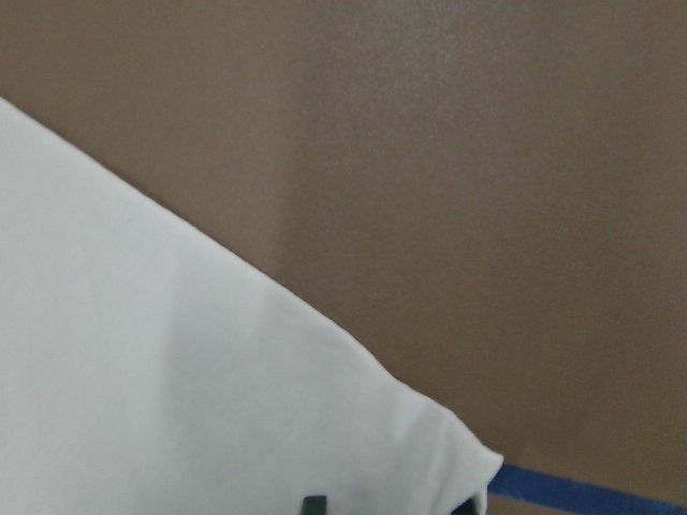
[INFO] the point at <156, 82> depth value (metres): 0.15
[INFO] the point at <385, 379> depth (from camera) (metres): 0.15
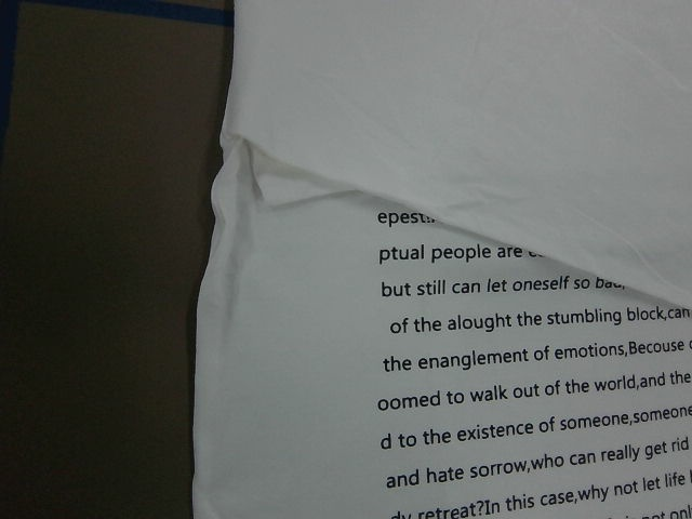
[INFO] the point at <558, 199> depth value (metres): 0.33
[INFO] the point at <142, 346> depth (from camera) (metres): 0.27
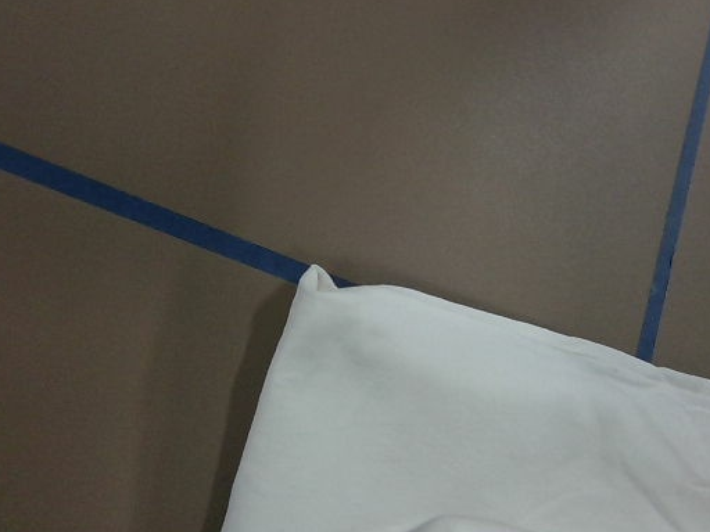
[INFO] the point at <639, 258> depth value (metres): 0.33
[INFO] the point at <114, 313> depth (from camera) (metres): 0.27
